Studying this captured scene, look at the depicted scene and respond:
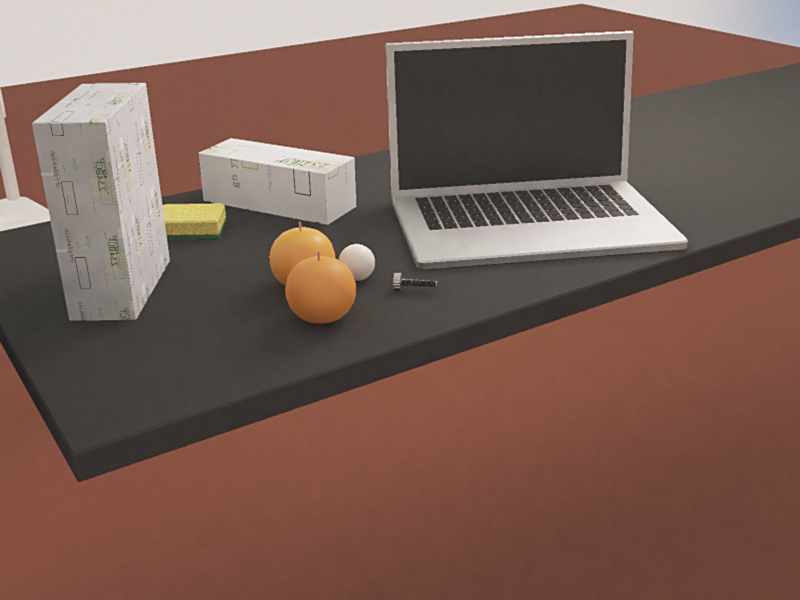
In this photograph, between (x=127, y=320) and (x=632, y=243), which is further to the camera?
(x=632, y=243)

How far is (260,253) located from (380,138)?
3089 millimetres

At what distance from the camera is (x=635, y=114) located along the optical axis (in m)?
1.65

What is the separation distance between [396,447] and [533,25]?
4.76 m

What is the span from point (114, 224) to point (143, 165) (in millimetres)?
103

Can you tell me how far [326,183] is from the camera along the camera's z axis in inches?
47.47

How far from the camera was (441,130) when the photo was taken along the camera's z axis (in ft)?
4.13

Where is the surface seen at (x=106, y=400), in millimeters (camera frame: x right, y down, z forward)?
(-260, 89, 867)

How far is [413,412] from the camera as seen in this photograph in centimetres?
225.7

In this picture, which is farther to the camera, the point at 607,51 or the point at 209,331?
the point at 607,51

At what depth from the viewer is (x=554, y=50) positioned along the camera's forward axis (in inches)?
49.06

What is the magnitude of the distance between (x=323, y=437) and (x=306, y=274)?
4.144 ft

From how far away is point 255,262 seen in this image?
1.13 m

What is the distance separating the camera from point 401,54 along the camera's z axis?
1221 millimetres

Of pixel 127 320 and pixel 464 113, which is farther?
pixel 464 113

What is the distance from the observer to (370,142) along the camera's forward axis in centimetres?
412.7

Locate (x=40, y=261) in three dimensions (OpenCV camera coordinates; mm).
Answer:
(-421, -45, 1144)
